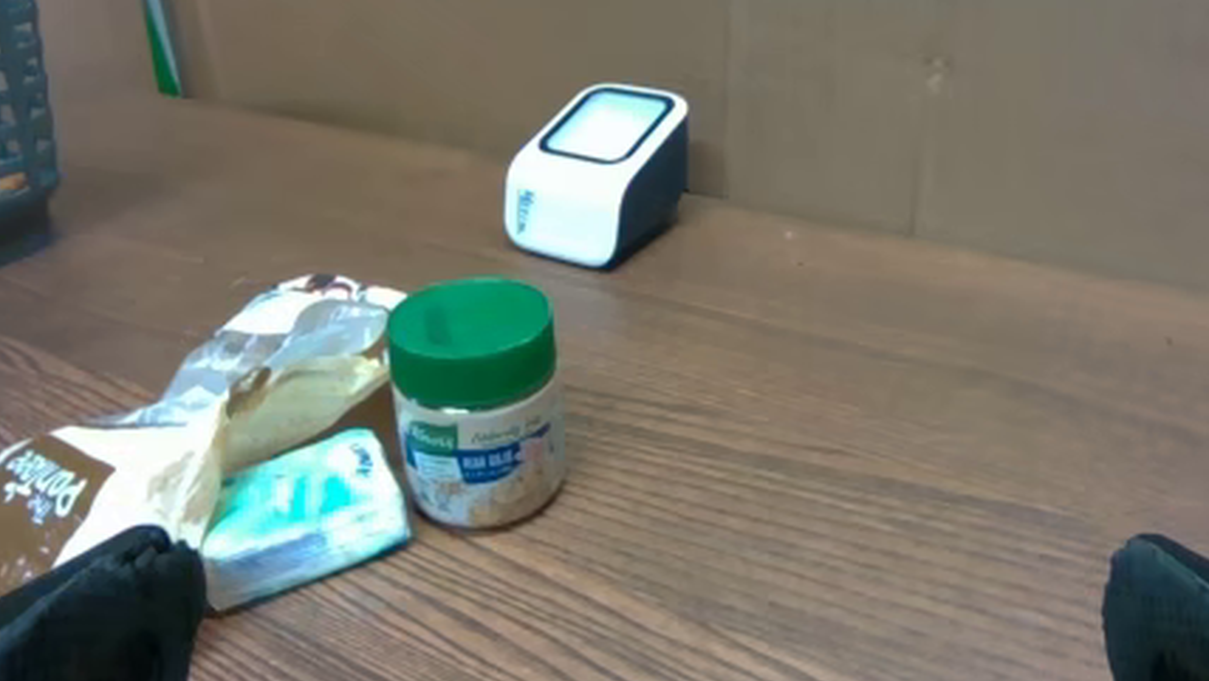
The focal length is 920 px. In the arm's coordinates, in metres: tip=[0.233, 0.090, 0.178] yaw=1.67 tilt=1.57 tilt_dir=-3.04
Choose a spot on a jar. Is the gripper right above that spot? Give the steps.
Jar: at (473, 408)
Going straight down, the gripper lands: below the picture
Error right in the picture ≈ -0.074 m
Error up in the picture ≈ 0.216 m
Picture right, in the arm's axes = (cos(yaw), sin(yaw)) = (cos(1.67), sin(1.67)) = (-0.099, 0.995)
Picture up, in the arm's axes = (-sin(yaw), cos(yaw)) = (-0.995, -0.099)
Move = error right · picture right + error up · picture up = -0.074 · (-0.099, 0.995) + 0.216 · (-0.995, -0.099) = (-0.208, -0.095) m
Target = tip + move = (0.233, 0.090) + (-0.208, -0.095) = (0.025, -0.005) m
Length of the move = √((-0.208)² + (-0.095)²) = 0.229 m
Lined up (within 0.02 m)? 0.229 ≥ 0.02, so no
